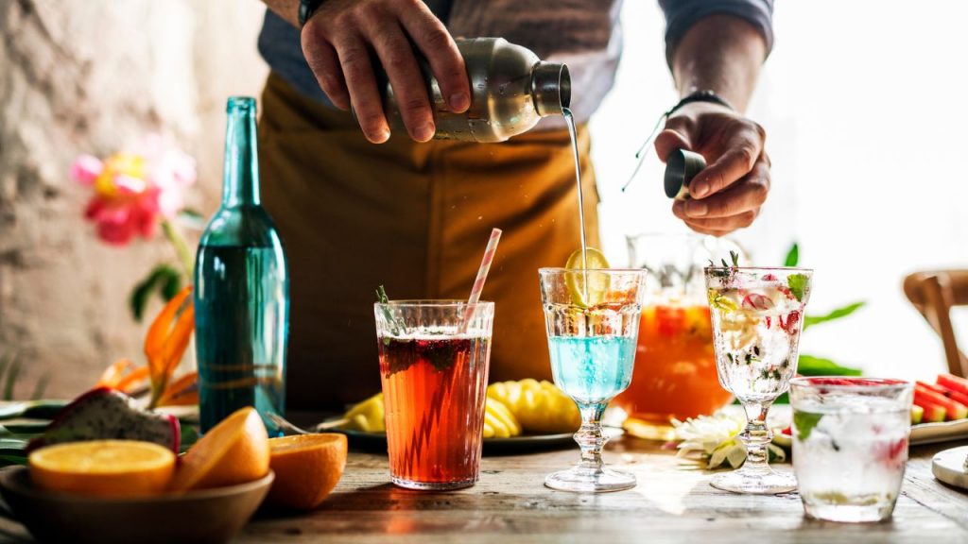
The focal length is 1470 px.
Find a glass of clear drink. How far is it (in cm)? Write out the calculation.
Position in the image: (757, 357)
Edge pixels: (755, 493), (757, 268)
Apparent span = √((757 − 755)² + (493 − 268)²) = 225 px
Real span ≈ 17.9 cm
Depth = focal length × real span ÷ apparent span = 1470 × 17.9 ÷ 225 = 116.9 cm
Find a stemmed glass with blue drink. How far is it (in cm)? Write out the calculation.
Position in the image: (591, 357)
Edge pixels: (591, 491), (593, 270)
Apparent span = √((593 − 591)² + (491 − 270)²) = 221 px
Real span ≈ 17.5 cm
Depth = focal length × real span ÷ apparent span = 1470 × 17.5 ÷ 221 = 116.4 cm
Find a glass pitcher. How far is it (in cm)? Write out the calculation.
Position in the image: (673, 333)
Edge pixels: (665, 437), (681, 234)
Apparent span = √((681 − 665)² + (437 − 234)²) = 204 px
Real span ≈ 19.5 cm
Depth = focal length × real span ÷ apparent span = 1470 × 19.5 ÷ 204 = 140.5 cm
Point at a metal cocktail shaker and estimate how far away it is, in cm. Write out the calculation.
Position in the image: (492, 92)
Edge pixels: (385, 111), (570, 78)
Apparent span = √((570 − 385)² + (111 − 78)²) = 188 px
Real span ≈ 15.1 cm
Depth = focal length × real span ÷ apparent span = 1470 × 15.1 ÷ 188 = 118.1 cm
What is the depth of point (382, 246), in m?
1.679
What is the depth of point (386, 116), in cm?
122.8
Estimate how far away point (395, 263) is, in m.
1.674
